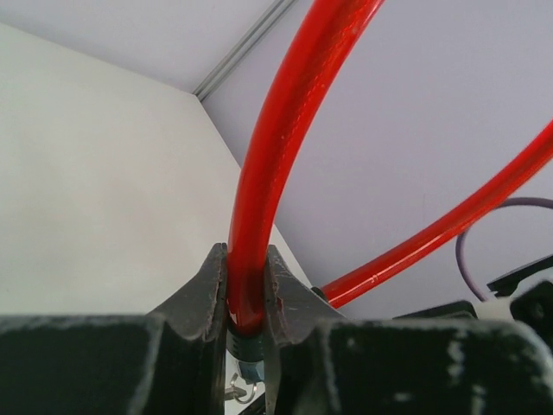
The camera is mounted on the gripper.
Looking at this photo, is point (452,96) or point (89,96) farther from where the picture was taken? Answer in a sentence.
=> That's point (452,96).
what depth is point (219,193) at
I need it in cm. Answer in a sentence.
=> That's 77.9 centimetres.
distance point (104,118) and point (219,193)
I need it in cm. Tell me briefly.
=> Straight line: 26.5 centimetres.
